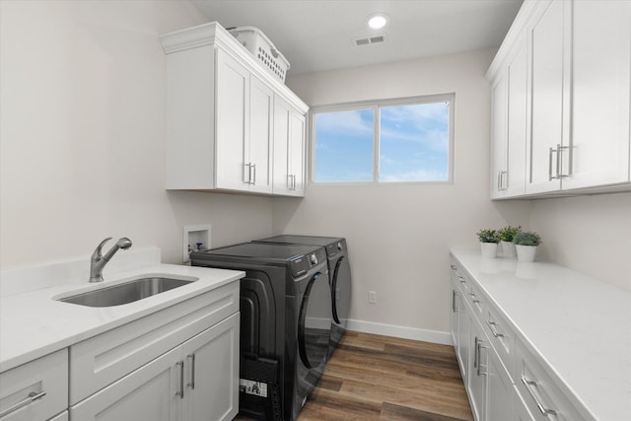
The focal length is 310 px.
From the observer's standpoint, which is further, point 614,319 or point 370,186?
point 370,186

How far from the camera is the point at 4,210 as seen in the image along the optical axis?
123cm

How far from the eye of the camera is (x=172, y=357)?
4.07ft

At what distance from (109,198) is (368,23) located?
6.95ft

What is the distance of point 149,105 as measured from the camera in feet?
6.09

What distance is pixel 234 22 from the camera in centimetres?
241

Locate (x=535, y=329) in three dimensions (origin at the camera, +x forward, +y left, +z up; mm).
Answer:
(931, -657, -355)

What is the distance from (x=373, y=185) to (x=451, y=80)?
117 centimetres

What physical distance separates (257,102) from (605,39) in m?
1.87

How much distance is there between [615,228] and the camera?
4.97ft

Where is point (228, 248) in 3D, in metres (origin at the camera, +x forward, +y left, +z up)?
(2.24, 0.63, -0.28)

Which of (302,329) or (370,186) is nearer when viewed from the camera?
(302,329)

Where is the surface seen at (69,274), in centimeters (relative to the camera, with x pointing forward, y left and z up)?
(143, 113, -29)

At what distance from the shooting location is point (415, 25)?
7.82 ft

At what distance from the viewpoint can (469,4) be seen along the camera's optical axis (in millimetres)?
2148

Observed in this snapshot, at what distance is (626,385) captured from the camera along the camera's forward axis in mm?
655

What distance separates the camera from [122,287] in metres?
1.56

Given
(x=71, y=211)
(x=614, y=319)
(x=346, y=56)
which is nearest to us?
(x=614, y=319)

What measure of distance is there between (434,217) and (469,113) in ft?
3.17

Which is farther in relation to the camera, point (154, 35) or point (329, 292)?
point (329, 292)

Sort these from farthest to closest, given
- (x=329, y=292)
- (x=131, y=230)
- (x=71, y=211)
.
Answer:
(x=329, y=292)
(x=131, y=230)
(x=71, y=211)

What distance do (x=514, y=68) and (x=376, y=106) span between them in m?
1.29

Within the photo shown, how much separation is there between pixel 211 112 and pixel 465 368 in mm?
2206
